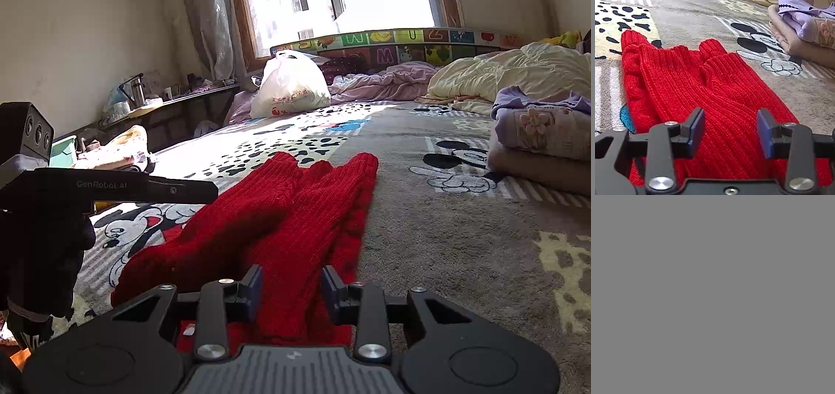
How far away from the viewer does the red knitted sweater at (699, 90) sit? 249 mm
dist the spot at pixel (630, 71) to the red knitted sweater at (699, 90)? 85 mm
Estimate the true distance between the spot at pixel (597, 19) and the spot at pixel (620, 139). 390 mm
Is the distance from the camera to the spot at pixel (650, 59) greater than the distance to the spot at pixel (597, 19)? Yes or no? No
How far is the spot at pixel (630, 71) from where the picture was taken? 262 mm
